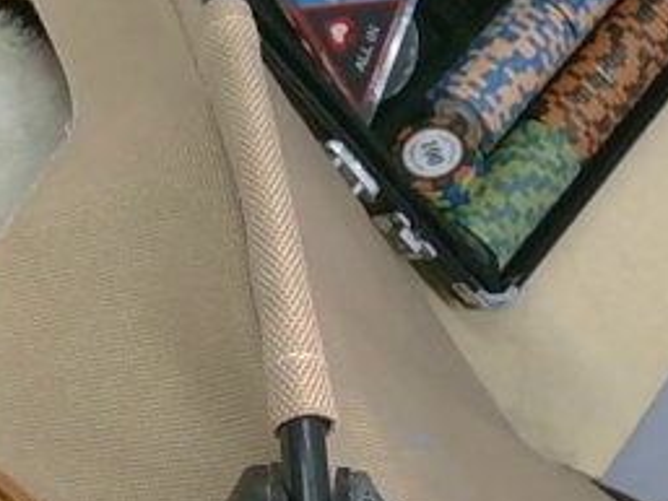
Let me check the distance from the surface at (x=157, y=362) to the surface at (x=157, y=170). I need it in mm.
Going straight from the surface at (x=157, y=362) to the surface at (x=157, y=170) covers 38 millimetres.
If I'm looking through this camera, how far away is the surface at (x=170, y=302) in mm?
Relative to the camera, the surface at (x=170, y=302) sits at a depth of 171 millimetres.
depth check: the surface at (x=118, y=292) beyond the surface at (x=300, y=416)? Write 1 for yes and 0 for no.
1
